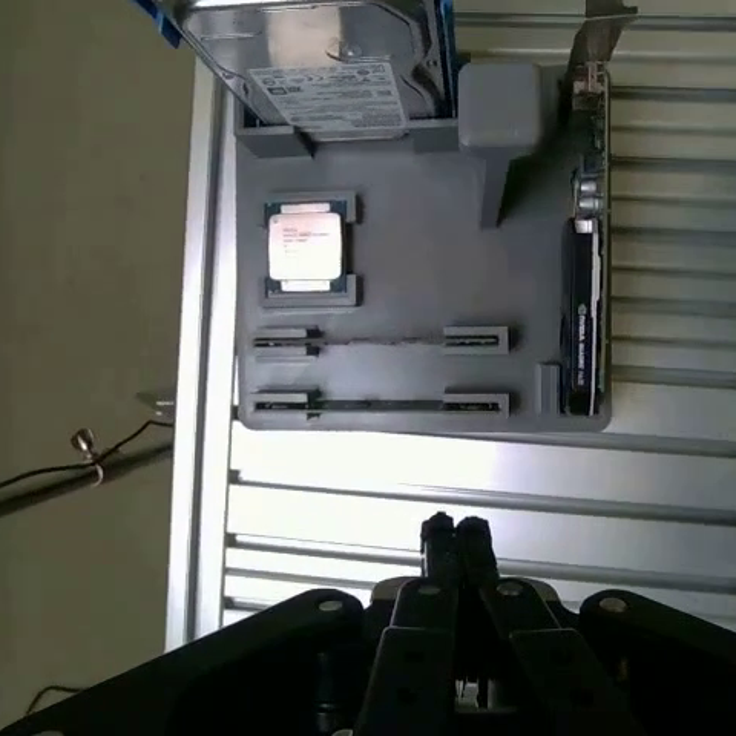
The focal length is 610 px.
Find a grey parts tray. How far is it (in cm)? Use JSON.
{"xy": [384, 364], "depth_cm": 34.7}
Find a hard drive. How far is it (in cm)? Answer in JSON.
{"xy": [336, 69], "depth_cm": 25.5}
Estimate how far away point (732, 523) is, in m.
0.34
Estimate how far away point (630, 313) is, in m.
0.34
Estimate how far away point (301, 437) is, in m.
0.36
